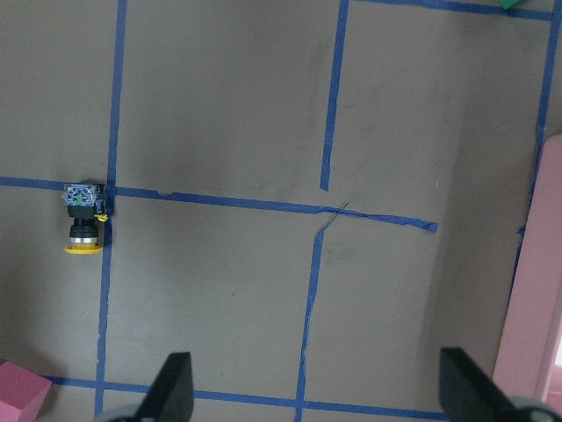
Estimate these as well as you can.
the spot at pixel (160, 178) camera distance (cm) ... 46.3
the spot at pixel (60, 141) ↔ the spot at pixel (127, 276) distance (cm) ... 17.0
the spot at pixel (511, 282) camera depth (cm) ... 47.5
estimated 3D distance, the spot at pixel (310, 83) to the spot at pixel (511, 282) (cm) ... 32.7
